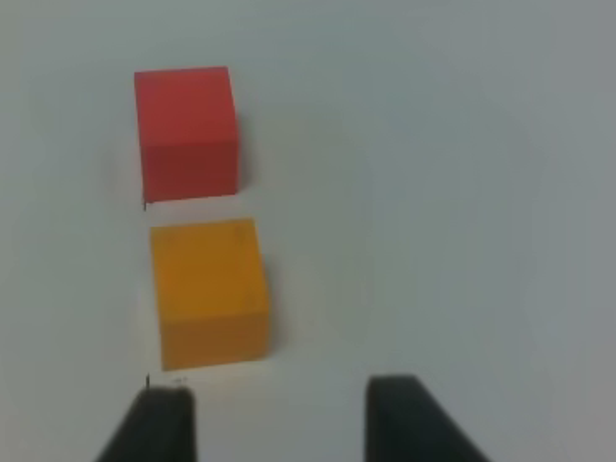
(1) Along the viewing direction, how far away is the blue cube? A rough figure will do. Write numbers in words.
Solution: not in this picture
(2) If I'm looking through this camera, how far away is the red cube? A rough figure will do. Write numbers in words.
Solution: forty centimetres
(3) Can the camera see the orange cube right now?
Solution: yes
(4) What is the distance between the camera and the point at (420, 212)? A rough figure will do. Write numbers in words.
Solution: forty-four centimetres
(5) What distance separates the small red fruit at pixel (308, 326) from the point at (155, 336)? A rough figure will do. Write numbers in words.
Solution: not visible
(6) How much is the distance from the point at (106, 91) to the point at (10, 336)? A rough figure will do. Write numbers in words.
Solution: thirteen centimetres
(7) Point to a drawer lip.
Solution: not visible
